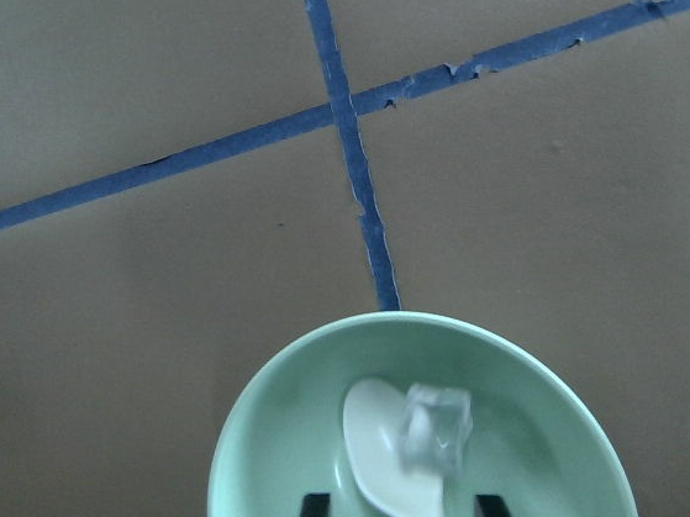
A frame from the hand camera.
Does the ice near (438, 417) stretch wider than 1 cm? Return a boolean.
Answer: true
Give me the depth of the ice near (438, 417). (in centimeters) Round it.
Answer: It's roughly 21 cm from the lens.
